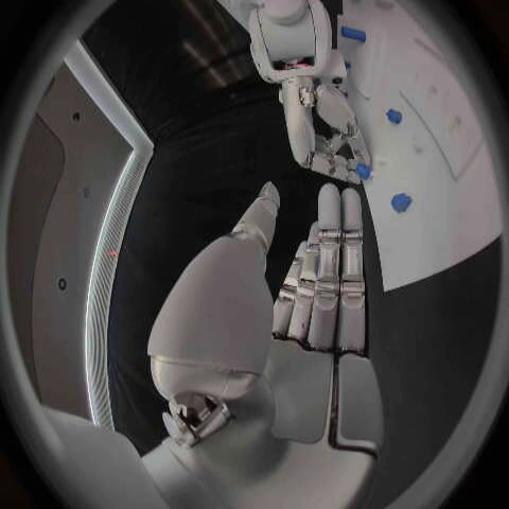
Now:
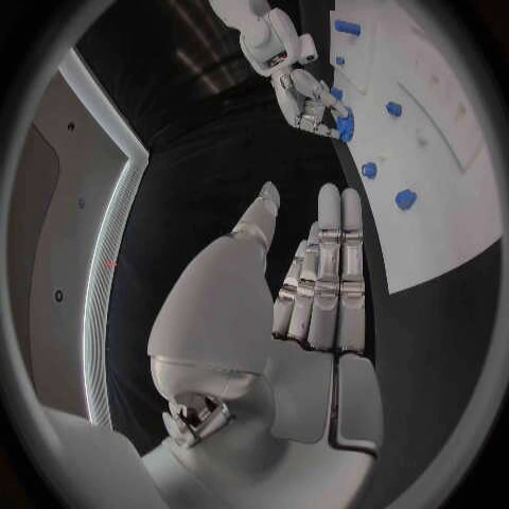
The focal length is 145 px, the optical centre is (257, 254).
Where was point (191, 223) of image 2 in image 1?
[195, 215]
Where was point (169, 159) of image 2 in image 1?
[173, 151]
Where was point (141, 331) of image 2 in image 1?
[143, 320]
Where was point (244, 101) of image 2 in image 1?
[250, 95]
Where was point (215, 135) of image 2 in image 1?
[220, 128]
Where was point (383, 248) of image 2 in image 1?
[379, 248]
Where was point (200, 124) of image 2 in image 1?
[205, 117]
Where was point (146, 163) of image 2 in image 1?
[151, 154]
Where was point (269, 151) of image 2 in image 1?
[274, 147]
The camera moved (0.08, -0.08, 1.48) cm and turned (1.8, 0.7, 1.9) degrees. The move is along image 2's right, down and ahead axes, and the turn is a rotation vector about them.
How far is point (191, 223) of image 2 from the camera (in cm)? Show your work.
Same point in image 1: (195, 215)
Lens distortion: too large to triangulate
Depth by eye ≈ 86.9 cm
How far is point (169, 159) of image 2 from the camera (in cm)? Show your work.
Same point in image 1: (173, 151)
Lens distortion: too large to triangulate
Depth by eye ≈ 117.4 cm
